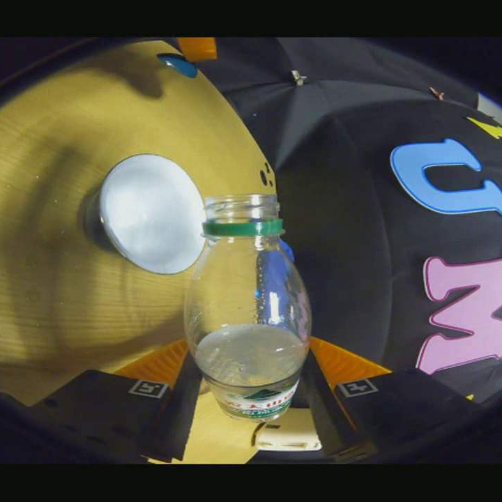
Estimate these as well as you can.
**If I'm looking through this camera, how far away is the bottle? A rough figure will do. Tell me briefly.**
The bottle is at a depth of 91mm.

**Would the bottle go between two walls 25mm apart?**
No.

